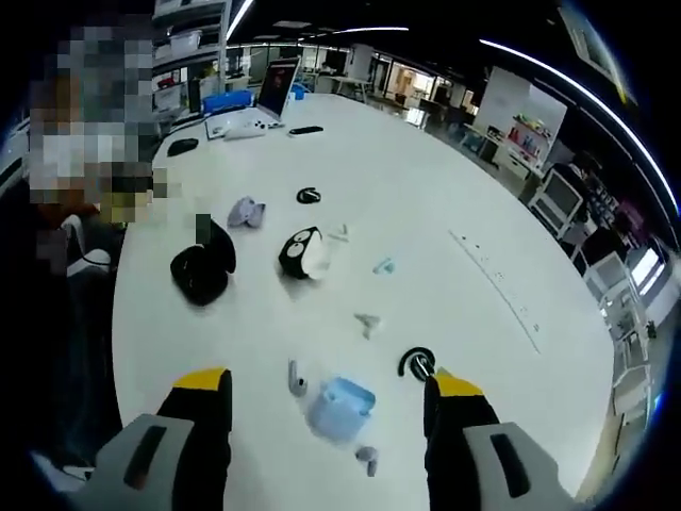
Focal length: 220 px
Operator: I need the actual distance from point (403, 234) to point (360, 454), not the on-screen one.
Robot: About 31.6 centimetres.
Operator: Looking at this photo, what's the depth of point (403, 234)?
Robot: It's 35.4 centimetres away.
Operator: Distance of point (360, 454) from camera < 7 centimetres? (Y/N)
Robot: N
